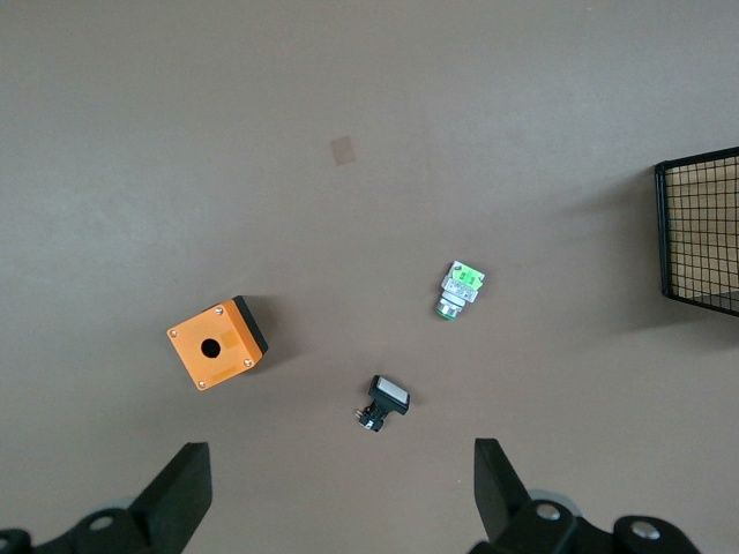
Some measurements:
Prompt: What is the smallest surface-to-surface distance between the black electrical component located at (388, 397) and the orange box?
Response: Roughly 0.13 m

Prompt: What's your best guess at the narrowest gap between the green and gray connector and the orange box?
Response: Roughly 0.20 m

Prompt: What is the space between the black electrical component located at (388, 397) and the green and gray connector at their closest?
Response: Roughly 0.10 m

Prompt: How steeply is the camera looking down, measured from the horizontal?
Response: Roughly 82°

